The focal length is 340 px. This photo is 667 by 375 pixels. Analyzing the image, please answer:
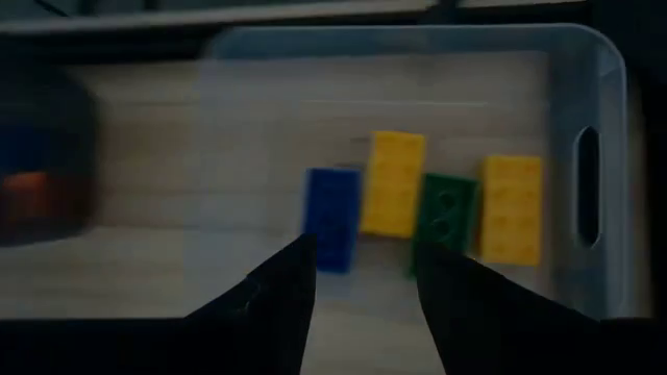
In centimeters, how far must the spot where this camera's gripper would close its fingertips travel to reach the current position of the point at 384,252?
12.7

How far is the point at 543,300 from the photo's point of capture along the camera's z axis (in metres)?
0.064

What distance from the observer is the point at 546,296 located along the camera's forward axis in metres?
0.214

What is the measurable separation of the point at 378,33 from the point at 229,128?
12.7cm

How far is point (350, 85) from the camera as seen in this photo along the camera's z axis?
0.245 meters

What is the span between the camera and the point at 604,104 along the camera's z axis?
19.9 cm

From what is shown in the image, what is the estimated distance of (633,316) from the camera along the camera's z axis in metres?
0.199

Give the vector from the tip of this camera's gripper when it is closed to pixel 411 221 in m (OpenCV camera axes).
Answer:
(0.035, 0.001, 0.097)

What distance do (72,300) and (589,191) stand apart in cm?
37.9

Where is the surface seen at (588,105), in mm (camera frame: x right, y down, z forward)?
(154, -51, 205)

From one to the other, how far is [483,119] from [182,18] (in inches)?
9.11

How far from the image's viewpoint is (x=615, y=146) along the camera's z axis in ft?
0.661

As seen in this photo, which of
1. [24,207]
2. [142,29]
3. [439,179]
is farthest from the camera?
[142,29]

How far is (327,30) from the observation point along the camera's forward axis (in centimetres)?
23.1

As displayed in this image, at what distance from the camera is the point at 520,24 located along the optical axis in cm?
21.6

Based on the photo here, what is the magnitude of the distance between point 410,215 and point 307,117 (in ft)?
0.340

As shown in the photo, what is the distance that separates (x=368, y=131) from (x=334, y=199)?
0.061m

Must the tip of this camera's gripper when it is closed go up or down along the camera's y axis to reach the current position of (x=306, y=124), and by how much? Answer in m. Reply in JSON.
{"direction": "up", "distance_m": 0.066}

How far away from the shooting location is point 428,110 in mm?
236

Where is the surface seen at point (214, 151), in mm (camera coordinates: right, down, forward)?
(-93, -29, 256)

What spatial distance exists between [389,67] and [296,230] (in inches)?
5.30

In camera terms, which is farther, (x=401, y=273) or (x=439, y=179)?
(x=401, y=273)

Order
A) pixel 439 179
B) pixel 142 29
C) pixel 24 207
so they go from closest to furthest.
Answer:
1. pixel 439 179
2. pixel 24 207
3. pixel 142 29

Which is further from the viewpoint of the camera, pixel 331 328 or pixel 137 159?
pixel 137 159

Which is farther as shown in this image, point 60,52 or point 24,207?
point 60,52

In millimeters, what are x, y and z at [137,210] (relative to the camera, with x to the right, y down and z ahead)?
(-155, 17, 261)

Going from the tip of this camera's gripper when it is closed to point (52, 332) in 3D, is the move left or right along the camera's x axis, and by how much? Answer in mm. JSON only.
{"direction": "left", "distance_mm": 40}
